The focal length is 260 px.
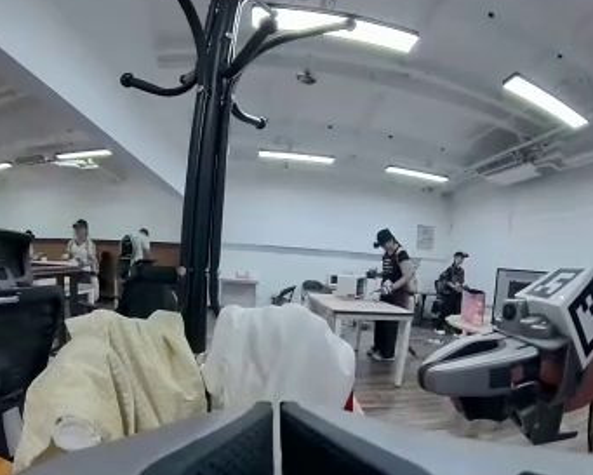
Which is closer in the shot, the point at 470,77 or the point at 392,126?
the point at 470,77

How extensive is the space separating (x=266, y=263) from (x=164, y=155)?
9.238 feet

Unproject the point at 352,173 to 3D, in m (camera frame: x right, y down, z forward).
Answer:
(1.163, -1.355, 5.506)

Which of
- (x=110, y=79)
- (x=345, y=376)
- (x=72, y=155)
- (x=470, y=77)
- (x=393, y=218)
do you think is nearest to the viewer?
(x=345, y=376)

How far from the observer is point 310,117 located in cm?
401.4

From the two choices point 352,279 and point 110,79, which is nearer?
point 110,79

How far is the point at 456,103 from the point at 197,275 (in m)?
4.08

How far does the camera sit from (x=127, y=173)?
4594 mm

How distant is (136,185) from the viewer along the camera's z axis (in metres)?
4.66

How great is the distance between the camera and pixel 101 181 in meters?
4.41

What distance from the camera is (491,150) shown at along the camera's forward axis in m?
4.19

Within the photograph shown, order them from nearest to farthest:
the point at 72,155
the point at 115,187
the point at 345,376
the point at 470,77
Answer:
the point at 345,376
the point at 470,77
the point at 72,155
the point at 115,187

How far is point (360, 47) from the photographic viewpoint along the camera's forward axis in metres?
2.63

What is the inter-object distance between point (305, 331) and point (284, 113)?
13.651ft

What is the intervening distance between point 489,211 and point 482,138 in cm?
150.5

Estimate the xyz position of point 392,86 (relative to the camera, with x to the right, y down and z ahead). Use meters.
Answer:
(1.178, -1.864, 3.015)

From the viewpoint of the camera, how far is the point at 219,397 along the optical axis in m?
0.26

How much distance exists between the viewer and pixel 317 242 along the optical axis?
5.35 meters

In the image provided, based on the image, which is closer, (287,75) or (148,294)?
(148,294)

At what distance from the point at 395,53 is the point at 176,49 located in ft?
7.87

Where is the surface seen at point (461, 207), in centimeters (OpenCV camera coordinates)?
(359.4, -72.1, 537.1)

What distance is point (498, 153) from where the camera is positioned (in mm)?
3777

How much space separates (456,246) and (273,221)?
12.998 feet
